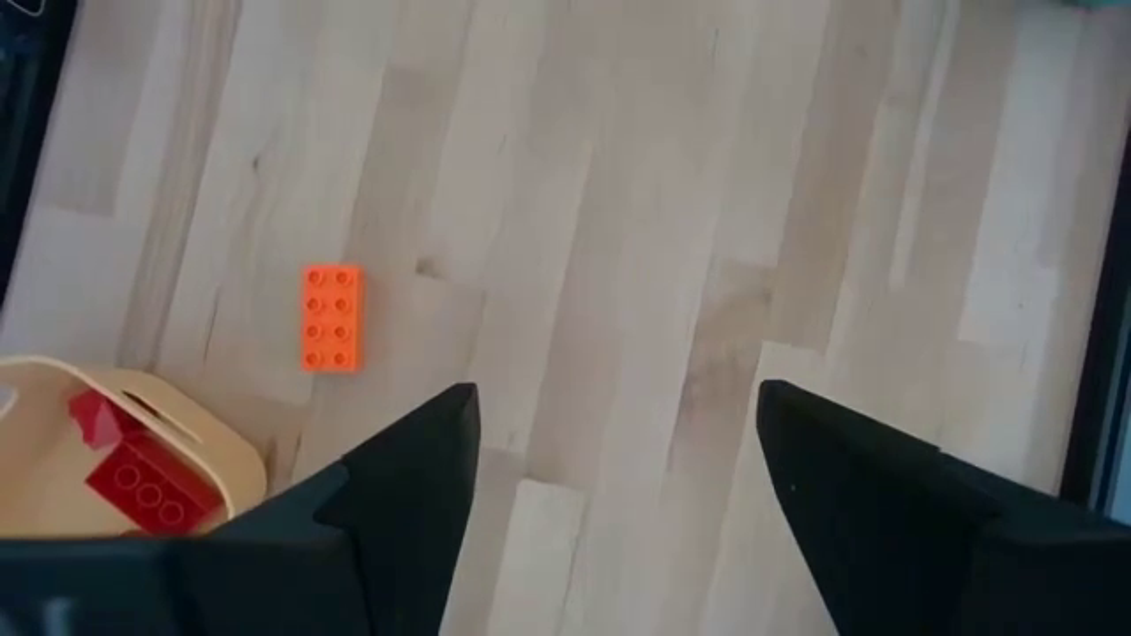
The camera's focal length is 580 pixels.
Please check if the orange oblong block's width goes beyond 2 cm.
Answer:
yes
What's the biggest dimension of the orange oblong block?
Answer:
6.4 cm
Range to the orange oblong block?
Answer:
34.3 cm
